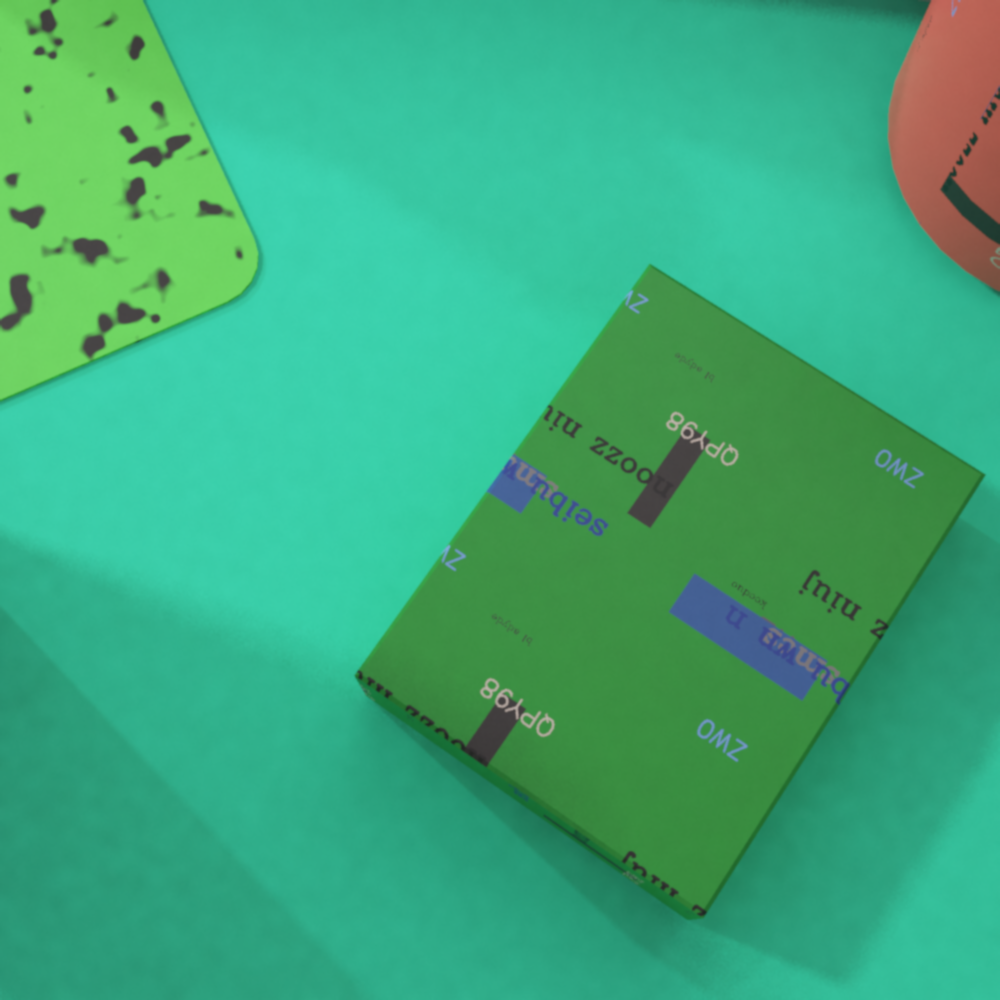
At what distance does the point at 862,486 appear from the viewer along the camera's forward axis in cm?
28.7

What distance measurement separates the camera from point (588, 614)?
281 mm

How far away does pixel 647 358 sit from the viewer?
0.962 feet

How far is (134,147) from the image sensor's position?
13.07 inches

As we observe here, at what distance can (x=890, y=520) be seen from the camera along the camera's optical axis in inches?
11.24

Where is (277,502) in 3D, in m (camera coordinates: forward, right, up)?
(0.313, -0.043, 0.000)

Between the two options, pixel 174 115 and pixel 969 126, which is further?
pixel 174 115

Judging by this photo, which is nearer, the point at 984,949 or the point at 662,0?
the point at 984,949

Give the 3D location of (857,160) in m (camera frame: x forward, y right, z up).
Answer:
(0.332, 0.073, 0.069)

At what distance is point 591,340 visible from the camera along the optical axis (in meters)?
0.322

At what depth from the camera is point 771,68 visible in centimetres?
33.7

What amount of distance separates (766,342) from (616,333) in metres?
0.027

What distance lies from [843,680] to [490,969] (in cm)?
8.1

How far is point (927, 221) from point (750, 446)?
2.60 inches

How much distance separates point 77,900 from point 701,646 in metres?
0.121

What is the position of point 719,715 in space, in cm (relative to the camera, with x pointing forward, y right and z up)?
(27.7, 3.7, -3.7)

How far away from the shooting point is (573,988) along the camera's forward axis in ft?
0.951

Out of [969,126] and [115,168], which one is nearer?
[969,126]

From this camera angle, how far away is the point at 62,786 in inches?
11.79

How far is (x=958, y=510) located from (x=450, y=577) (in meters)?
0.090

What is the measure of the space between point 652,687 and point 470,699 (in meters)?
0.031
